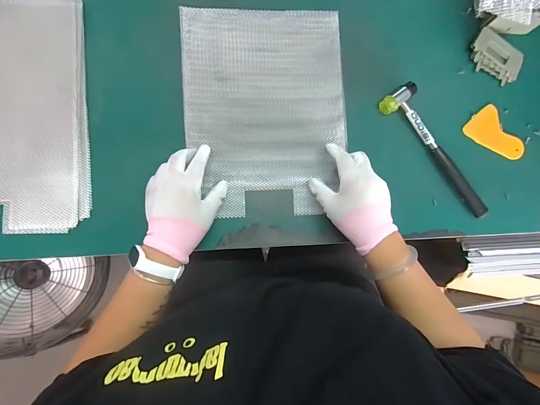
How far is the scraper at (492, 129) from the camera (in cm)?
50.3
